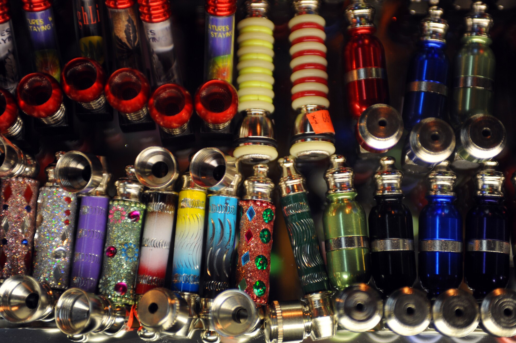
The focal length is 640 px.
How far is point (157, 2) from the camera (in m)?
0.308
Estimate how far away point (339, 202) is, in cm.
31.1
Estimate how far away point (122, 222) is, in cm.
31.2
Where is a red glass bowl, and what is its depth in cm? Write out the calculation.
Position in the image: (127, 90)
Endpoints: (115, 70), (138, 110)
Size in the image = √((138 - 115)² + (110 - 70)²) = 46 px
Real size ≈ 2.2 cm
Depth = focal length × real size / size in the image = 640 × 2.2 / 46 = 30.6 cm
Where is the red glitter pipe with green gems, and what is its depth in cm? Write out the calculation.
Position in the image: (255, 236)
Endpoints: (253, 301), (259, 164)
Size in the image = √((259 - 253)² + (301 - 164)²) = 137 px
Real size ≈ 6.7 cm
Depth = focal length × real size / size in the image = 640 × 6.7 / 137 = 31.3 cm
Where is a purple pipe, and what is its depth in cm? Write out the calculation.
Position in the image: (89, 243)
Endpoints: (83, 289), (95, 197)
Size in the image = √((95 - 83)² + (289 - 197)²) = 93 px
Real size ≈ 4.6 cm
Depth = focal length × real size / size in the image = 640 × 4.6 / 93 = 31.7 cm
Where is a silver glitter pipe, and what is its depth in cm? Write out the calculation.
Position in the image: (54, 232)
Endpoints: (52, 288), (57, 153)
Size in the image = √((57 - 52)² + (288 - 153)²) = 135 px
Real size ≈ 6.6 cm
Depth = focal length × real size / size in the image = 640 × 6.6 / 135 = 31.3 cm
